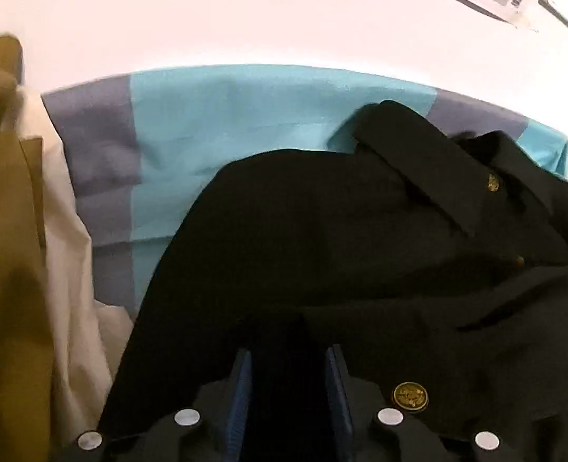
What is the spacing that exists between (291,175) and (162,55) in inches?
4.42

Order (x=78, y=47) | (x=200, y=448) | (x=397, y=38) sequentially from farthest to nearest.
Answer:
(x=397, y=38) > (x=78, y=47) > (x=200, y=448)

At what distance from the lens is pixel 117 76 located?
0.547ft

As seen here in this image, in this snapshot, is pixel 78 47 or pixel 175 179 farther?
pixel 175 179

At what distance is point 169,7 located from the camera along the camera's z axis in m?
0.146

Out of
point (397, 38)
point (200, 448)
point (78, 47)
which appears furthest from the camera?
point (397, 38)

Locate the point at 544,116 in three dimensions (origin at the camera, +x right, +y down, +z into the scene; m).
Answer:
(0.315, -0.154, 0.286)

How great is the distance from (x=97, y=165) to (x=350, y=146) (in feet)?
0.595

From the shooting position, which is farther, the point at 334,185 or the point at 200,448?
the point at 334,185

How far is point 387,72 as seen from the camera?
0.221 m

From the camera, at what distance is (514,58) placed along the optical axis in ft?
0.708

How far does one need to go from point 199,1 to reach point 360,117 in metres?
0.141

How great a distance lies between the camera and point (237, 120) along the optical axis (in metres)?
0.205

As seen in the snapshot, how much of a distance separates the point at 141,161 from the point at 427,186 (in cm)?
18.5

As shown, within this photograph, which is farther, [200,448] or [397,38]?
[397,38]

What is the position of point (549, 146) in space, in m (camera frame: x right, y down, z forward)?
(0.351, -0.127, 0.316)

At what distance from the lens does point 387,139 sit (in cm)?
21.3

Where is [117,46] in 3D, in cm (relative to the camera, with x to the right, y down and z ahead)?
(-9.8, -11.4, 15.3)

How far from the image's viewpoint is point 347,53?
20.1 centimetres

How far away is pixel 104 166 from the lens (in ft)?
0.613

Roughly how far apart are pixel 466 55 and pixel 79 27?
0.918 ft

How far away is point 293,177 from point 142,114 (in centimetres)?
10.3

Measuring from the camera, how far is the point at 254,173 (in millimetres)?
196
